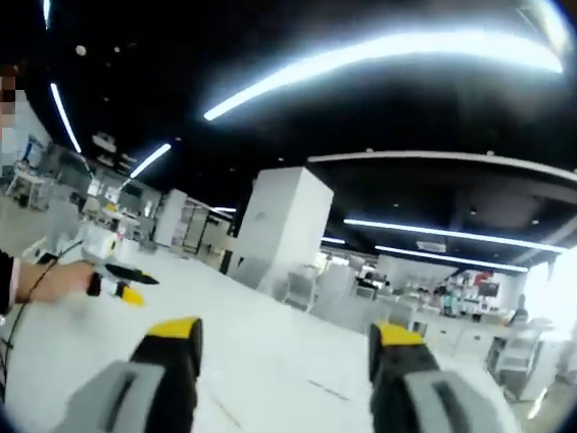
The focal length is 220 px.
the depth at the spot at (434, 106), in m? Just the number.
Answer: 1.61
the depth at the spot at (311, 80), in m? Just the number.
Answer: 1.86
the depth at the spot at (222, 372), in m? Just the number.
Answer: 0.29
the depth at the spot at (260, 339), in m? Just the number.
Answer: 0.52
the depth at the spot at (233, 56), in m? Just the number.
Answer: 1.73
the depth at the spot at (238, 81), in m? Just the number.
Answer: 2.05
